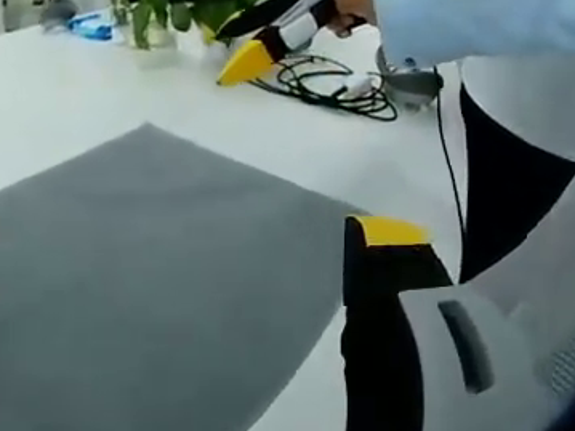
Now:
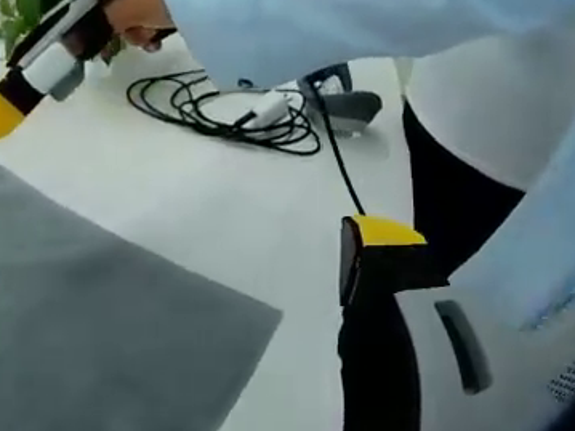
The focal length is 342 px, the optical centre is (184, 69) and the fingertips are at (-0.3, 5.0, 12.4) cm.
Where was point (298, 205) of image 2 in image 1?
[385, 155]
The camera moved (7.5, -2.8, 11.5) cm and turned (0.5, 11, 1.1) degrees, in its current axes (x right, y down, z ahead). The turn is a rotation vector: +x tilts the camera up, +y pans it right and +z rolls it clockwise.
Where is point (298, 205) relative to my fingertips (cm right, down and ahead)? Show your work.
In image 1: (385, 155)
Lens distortion: noticeable, but triangulation still works here
With the camera's turn undone = (385, 155) rotated by (-0.5, -11, -1.1) degrees = (306, 148)
Shift in y = 148 − 205 = -57 px
Pixels from centre = 148 − 69 = 79 px
Depth = (focal length × move down − pixels from centre × move ahead) ÷ shift = (342 × (-2.8) − 79 × 11.5) ÷ (-57) = (-957.6 − 908.5) ÷ (-57) = -1866.1 ÷ (-57) = 32.7 cm
Right of the camera ≈ 12.2 cm
Down from the camera ≈ 14.5 cm
From the fingertips = (right, down, depth) − fingertips = (12.2, 14.5, 32.7) − (-0.3, 5.0, 12.4) = (12.5, 9.5, 20.3) cm
Between the fingers? no
